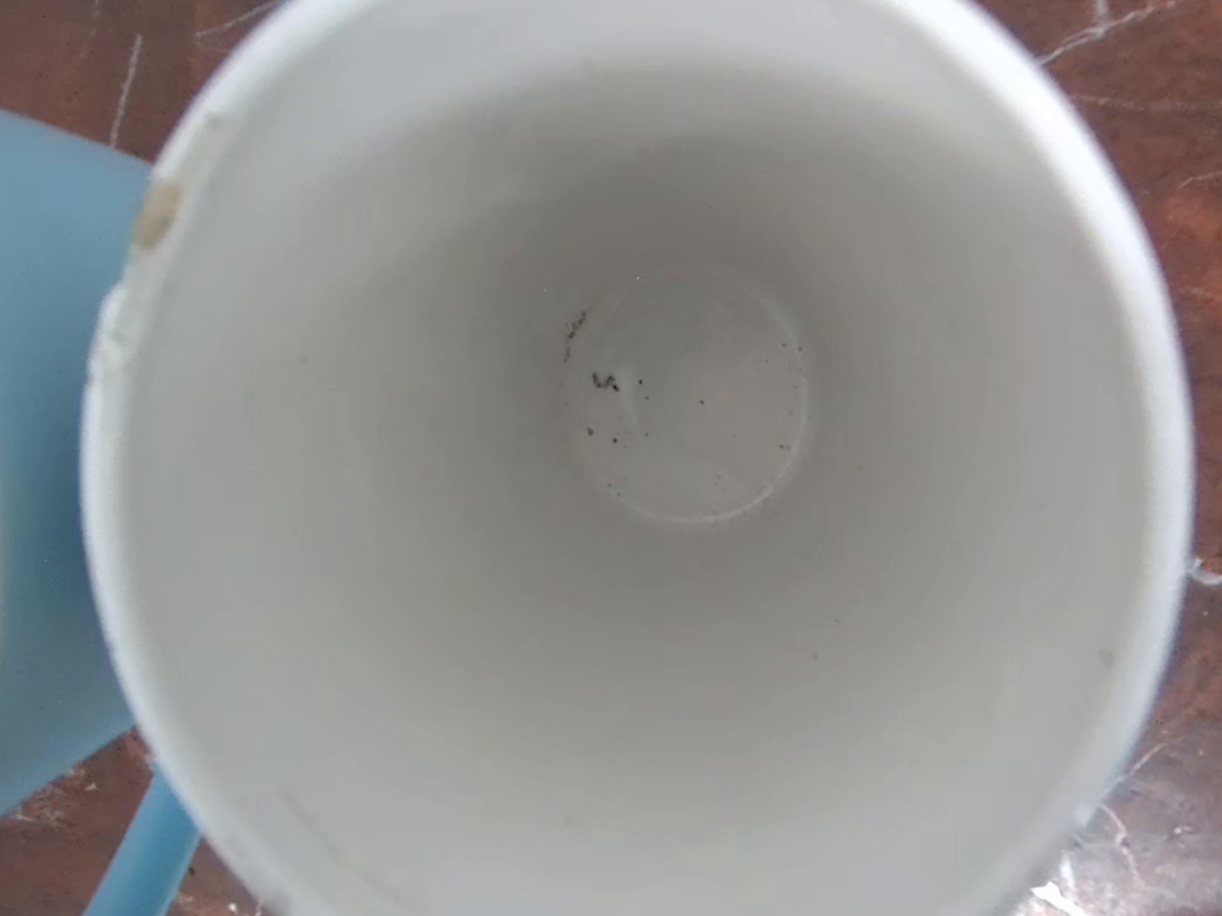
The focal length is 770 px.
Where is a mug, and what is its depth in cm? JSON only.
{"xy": [637, 399], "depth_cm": 14.8}
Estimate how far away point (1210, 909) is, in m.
0.158
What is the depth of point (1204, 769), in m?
0.155
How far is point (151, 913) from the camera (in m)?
0.117
